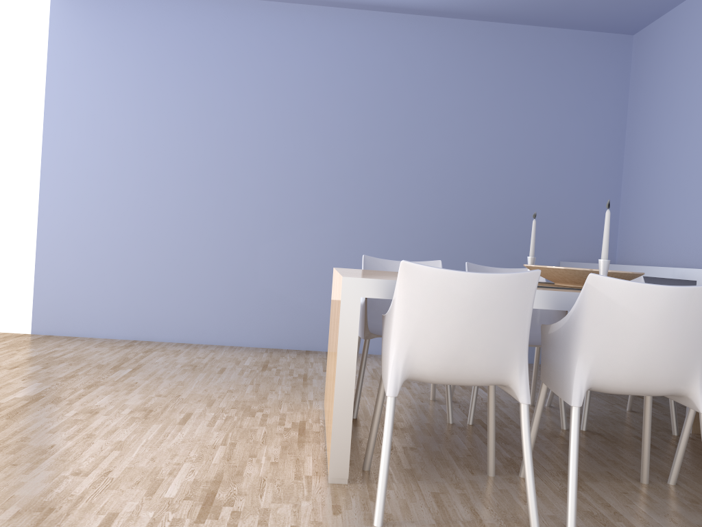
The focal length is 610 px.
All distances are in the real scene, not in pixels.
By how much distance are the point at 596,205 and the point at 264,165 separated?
2.68 meters

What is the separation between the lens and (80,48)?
4.64 metres

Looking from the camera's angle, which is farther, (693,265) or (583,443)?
(693,265)

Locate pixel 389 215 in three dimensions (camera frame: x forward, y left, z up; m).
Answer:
(4.82, -0.31, 0.38)

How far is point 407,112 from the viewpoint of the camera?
4803 millimetres

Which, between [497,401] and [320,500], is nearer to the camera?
[320,500]

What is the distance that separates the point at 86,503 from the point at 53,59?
3903 millimetres

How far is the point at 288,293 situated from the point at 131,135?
171 cm

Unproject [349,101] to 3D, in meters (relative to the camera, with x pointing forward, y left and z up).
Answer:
(4.77, 0.01, 1.27)

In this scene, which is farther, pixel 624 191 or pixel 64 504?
pixel 624 191

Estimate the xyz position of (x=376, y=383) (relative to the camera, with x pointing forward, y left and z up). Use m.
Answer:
(3.78, -0.16, -0.74)

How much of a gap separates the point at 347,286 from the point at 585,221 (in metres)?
3.43

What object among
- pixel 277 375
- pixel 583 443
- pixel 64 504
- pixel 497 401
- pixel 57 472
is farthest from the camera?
pixel 277 375

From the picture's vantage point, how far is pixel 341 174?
478 cm

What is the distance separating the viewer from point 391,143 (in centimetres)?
480

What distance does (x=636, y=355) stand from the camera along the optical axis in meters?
1.90

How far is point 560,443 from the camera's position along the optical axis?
277 cm

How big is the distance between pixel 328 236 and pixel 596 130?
7.62 ft

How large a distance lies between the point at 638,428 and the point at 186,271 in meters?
3.29

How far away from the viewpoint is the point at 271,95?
4.74m

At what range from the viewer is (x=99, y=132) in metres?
4.67

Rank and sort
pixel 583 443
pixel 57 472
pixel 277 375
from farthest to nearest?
pixel 277 375 → pixel 583 443 → pixel 57 472

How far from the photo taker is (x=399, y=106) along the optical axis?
15.7 ft
